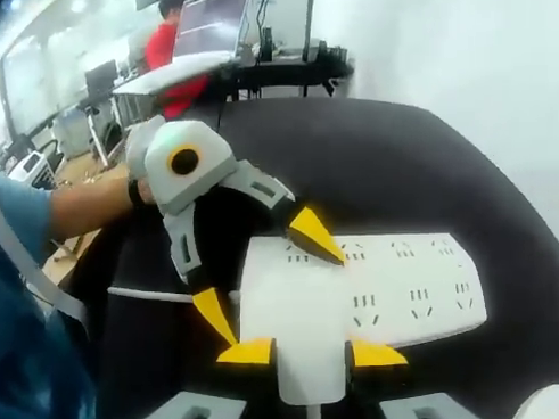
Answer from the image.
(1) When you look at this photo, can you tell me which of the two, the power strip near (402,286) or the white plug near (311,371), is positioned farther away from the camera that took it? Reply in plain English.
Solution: The power strip is deeper.
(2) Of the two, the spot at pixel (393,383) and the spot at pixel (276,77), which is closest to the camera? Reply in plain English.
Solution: The nearer one is the spot at pixel (393,383).
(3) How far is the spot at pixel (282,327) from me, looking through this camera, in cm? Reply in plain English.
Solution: Around 14.3 cm.
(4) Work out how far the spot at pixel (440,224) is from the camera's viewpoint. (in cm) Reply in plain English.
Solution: Somewhere near 24.6 cm.
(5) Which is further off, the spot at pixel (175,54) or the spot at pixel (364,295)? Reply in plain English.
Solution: The spot at pixel (175,54) lies farther out.
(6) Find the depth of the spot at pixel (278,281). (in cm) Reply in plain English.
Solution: 16.7 cm.
